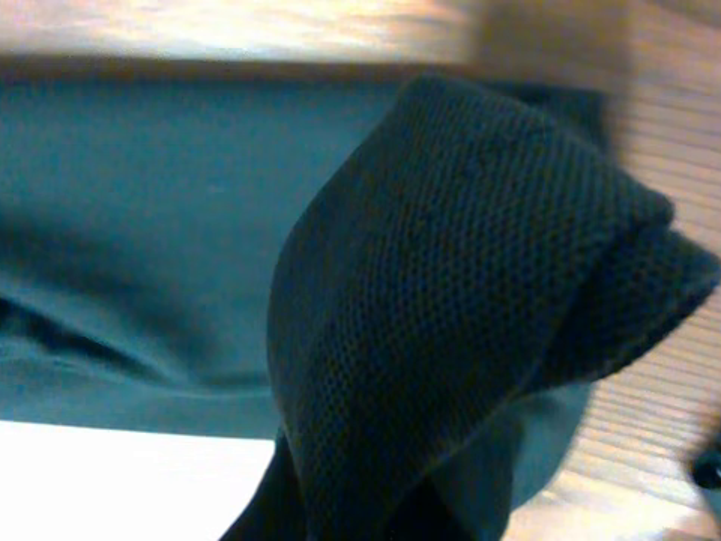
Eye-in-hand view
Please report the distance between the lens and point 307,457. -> Roughly 6.7 cm
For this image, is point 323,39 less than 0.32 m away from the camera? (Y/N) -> Y
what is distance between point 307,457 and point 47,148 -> Roughly 16.7 cm
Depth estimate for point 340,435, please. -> Roughly 6.6 cm
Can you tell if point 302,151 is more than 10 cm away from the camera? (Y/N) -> Y
